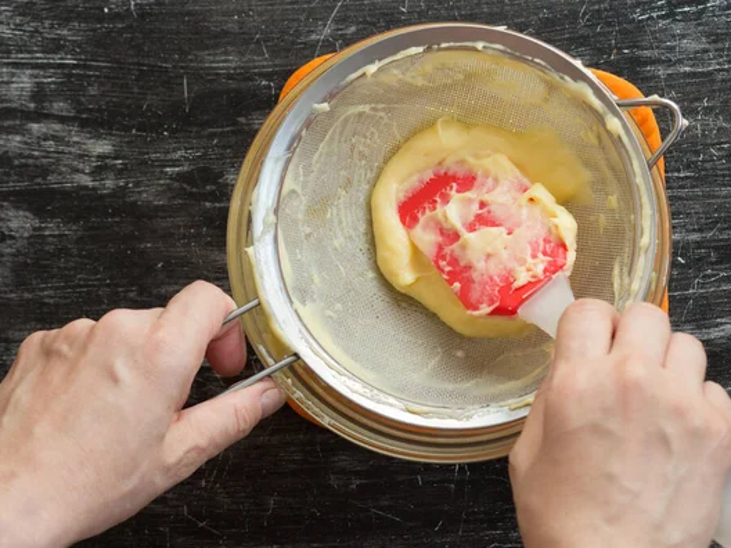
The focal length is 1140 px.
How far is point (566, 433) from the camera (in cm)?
44.4
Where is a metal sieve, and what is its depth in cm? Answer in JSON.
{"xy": [341, 252], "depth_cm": 55.9}
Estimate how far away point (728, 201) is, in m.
0.579
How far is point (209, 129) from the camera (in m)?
0.584
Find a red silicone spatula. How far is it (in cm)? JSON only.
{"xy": [503, 280], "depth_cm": 53.0}
